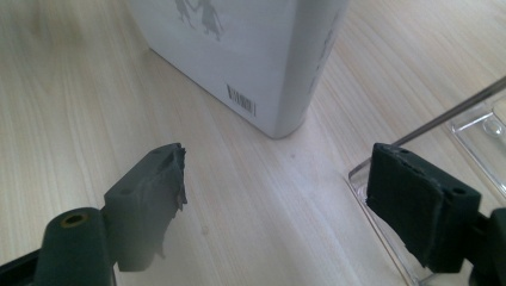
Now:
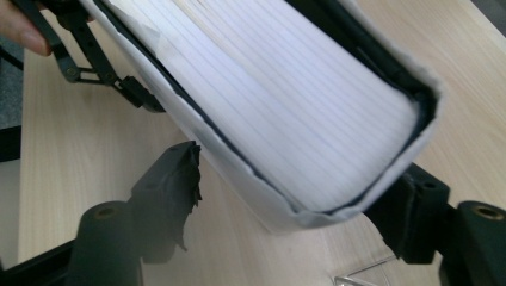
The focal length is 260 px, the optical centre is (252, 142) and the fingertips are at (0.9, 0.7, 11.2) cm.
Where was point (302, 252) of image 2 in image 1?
[307, 156]
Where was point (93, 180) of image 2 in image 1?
[52, 113]
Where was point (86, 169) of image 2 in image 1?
[42, 105]
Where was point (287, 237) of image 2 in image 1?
[286, 141]
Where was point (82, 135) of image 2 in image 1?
[33, 67]
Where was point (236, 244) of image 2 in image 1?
[229, 156]
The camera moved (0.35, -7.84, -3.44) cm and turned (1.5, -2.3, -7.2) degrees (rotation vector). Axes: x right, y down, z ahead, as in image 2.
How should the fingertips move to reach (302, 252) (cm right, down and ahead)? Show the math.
In image 1: (307, 156)
Lens distortion: small
With the camera's turn undone = (307, 156) rotated by (-1.5, 2.3, 7.2) degrees = (315, 171)
Parallax in y = 171 - 252 = -81 px
Pixels from centre = 171 - 142 = 29 px
Depth = (focal length × move down - pixels from centre × move ahead) / parallax = (260 × (-7.84) - 29 × (-3.44)) / (-81) = (-2038.4 - (-99.76)) / (-81) = -1938.64 / (-81) = 23.9 cm
Right of the camera = (x - centre x) × depth / focal length = (302 - 252) × 23.9 / 260 = 4.6 cm
Down from the camera = (y - centre y) × depth / focal length = (252 - 142) × 23.9 / 260 = 10.1 cm
From the fingertips = (right, down, depth) - fingertips = (4.6, 10.1, 23.9) - (0.9, 0.7, 11.2) = (3.7, 9.4, 12.7) cm
If I closed now, would that point be between the fingertips? no
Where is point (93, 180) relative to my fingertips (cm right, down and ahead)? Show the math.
In image 1: (52, 113)
Lens distortion: small
With the camera's turn undone = (52, 113) rotated by (-1.5, 2.3, 7.2) degrees = (73, 97)
Parallax in y = 97 - 180 = -83 px
Pixels from centre = 97 - 142 = -45 px
Depth = (focal length × move down - pixels from centre × move ahead) / parallax = (260 × (-7.84) - (-45) × (-3.44)) / (-83) = (-2038.4 - 154.8) / (-83) = -2193.2 / (-83) = 26.4 cm
Right of the camera = (x - centre x) × depth / focal length = (93 - 252) × 26.4 / 260 = -16.1 cm
Down from the camera = (y - centre y) × depth / focal length = (180 - 142) × 26.4 / 260 = 3.9 cm
From the fingertips = (right, down, depth) - fingertips = (-16.1, 3.9, 26.4) - (0.9, 0.7, 11.2) = (-17.0, 3.2, 15.2) cm
If I closed now, would that point be between the fingertips? no
